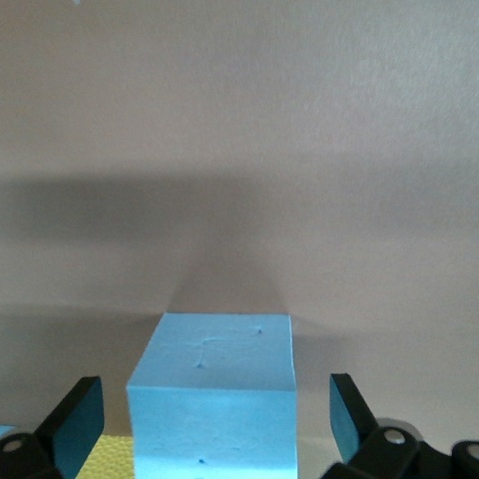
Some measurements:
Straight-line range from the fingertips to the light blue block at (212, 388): 3.6cm.
